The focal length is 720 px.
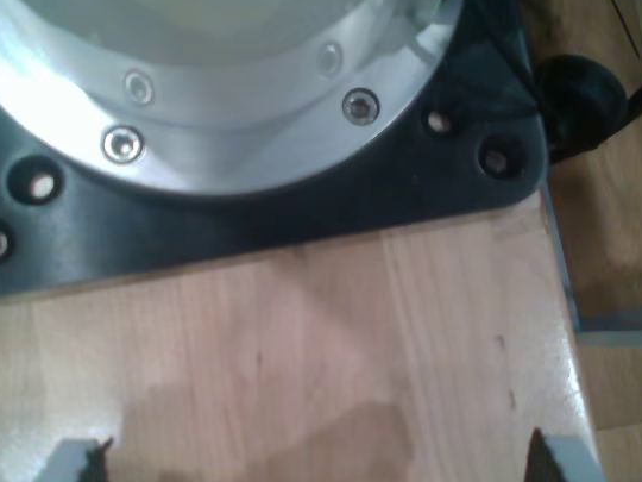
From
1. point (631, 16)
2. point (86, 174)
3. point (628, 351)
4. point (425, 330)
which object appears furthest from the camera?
point (631, 16)

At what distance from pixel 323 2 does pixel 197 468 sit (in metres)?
0.12

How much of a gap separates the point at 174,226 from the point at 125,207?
0.47 inches

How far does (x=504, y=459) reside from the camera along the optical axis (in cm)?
17.6

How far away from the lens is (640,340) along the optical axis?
0.53 m

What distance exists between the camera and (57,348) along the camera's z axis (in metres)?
0.17

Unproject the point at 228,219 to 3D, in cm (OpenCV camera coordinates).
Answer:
(-2.0, -0.5, 15.9)

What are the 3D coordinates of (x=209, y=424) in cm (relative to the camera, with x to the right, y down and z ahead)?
(-2.7, 4.4, 17.3)

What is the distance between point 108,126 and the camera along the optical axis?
0.489 ft

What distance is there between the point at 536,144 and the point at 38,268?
124 mm

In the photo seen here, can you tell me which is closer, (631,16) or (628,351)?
(628,351)

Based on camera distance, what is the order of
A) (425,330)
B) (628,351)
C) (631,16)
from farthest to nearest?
(631,16), (628,351), (425,330)

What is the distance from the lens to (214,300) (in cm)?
17.7

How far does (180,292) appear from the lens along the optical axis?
17.7 cm

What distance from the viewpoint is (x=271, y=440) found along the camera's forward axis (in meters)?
0.17

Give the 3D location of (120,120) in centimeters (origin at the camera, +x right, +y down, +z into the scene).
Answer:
(-3.8, -2.3, 14.0)

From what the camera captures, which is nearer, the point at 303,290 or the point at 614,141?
the point at 303,290

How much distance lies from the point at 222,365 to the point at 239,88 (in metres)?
0.08

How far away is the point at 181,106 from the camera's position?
0.12 m

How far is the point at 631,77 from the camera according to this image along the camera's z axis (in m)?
1.02

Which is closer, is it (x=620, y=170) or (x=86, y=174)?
(x=86, y=174)

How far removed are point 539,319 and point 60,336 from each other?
117mm

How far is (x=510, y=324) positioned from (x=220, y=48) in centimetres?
11.2
